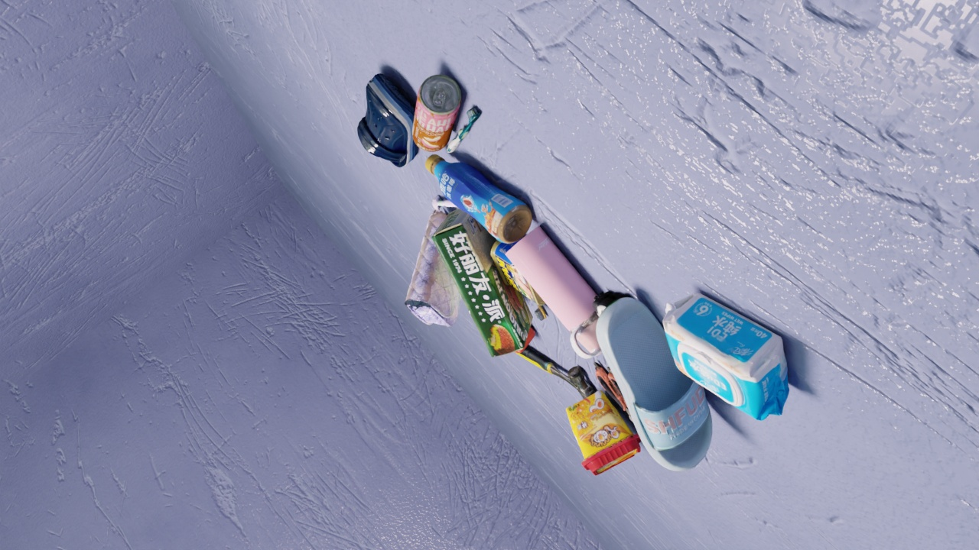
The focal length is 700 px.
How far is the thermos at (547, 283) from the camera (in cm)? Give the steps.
Edge pixels: (518, 241), (600, 353)
Physical size parallel to the image plane ~ 19.8 cm
Size in the image = sqrt((600 - 518)**2 + (353 - 241)**2) = 139 px
Distance from the camera = focal length * physical size / size in the image = 700 * 19.8 / 139 = 99.7 cm
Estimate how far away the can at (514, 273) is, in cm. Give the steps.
Edge pixels: (506, 243), (537, 305)
Physical size parallel to the image plane ~ 11.0 cm
Size in the image = sqrt((537 - 506)**2 + (305 - 243)**2) = 69 px
Distance from the camera = focal length * physical size / size in the image = 700 * 11.0 / 69 = 111.6 cm
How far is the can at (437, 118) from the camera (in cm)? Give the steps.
Edge pixels: (444, 74), (429, 152)
Physical size parallel to the image plane ~ 11.0 cm
Size in the image = sqrt((444 - 429)**2 + (152 - 74)**2) = 79 px
Distance from the camera = focal length * physical size / size in the image = 700 * 11.0 / 79 = 97.5 cm
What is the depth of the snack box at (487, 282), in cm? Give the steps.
Edge pixels: (450, 213), (519, 350)
Physical size parallel to the image plane ~ 25.9 cm
Size in the image = sqrt((519 - 450)**2 + (350 - 213)**2) = 153 px
Distance from the camera = focal length * physical size / size in the image = 700 * 25.9 / 153 = 118.5 cm
